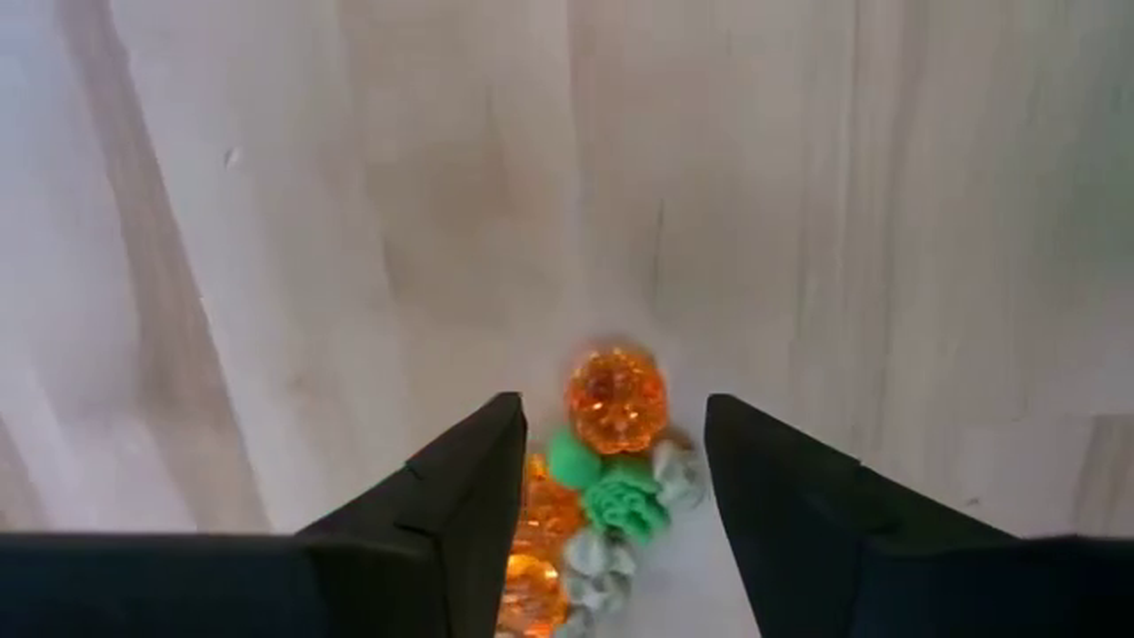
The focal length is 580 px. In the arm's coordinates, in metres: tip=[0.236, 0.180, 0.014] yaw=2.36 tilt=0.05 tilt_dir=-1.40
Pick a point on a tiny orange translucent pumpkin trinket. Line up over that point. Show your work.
Tiny orange translucent pumpkin trinket: pixel (615, 387)
Where the gripper would land: (618, 371)
Gap right in the picture ~ -0.001 m
Gap up in the picture ~ -0.004 m
Picture right, in the arm's axes = (cos(yaw), sin(yaw)) = (cos(2.36), sin(2.36)) = (-0.710, 0.704)
Picture up, in the arm's axes = (-sin(yaw), cos(yaw)) = (-0.704, -0.710)
Move = gap right * picture right + gap up * picture up = -0.001 * (-0.710, 0.704) + (-0.004) * (-0.704, -0.710) = (0.004, 0.002) m
Target = tip + move = (0.236, 0.180) + (0.004, 0.002) = (0.240, 0.182) m
Distance to move = sqrt(0.004**2 + 0.002**2) = 0.004 m
Already lined up (within 0.02 m)? 0.004 < 0.02, so yes
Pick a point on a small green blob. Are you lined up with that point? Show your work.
Small green blob: pixel (573, 461)
Where the gripper would land: (618, 371)
Gap right in the picture ~ -0.011 m
Gap up in the picture ~ -0.022 m
Picture right, in the arm's axes = (cos(yaw), sin(yaw)) = (cos(2.36), sin(2.36)) = (-0.710, 0.704)
Picture up, in the arm's axes = (-sin(yaw), cos(yaw)) = (-0.704, -0.710)
Move = gap right * picture right + gap up * picture up = -0.011 * (-0.710, 0.704) + (-0.022) * (-0.704, -0.710) = (0.023, 0.008) m
Target = tip + move = (0.236, 0.180) + (0.023, 0.008) = (0.259, 0.188) m
Distance to move = sqrt(0.023**2 + 0.008**2) = 0.024 m
Lined up (within 0.02 m)? 0.024 >= 0.02, so no
